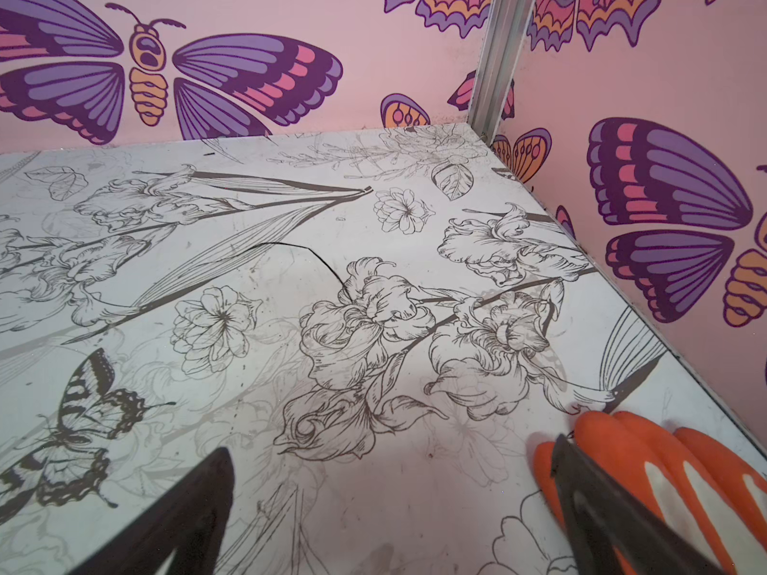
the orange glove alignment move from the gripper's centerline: 14.2 cm to the right; 5.9 cm down
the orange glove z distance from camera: 15.0 cm
